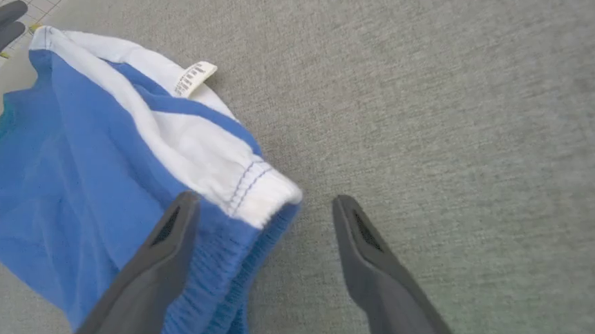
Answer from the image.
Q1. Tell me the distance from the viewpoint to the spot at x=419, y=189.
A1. 121 millimetres

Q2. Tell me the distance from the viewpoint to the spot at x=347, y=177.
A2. 133 millimetres

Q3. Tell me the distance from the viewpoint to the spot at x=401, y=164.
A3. 126 millimetres

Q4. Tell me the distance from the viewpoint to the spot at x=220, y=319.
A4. 119 millimetres

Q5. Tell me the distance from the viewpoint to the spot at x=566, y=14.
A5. 115 millimetres

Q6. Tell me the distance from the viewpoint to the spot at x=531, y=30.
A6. 118 millimetres

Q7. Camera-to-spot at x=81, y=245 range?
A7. 175 millimetres

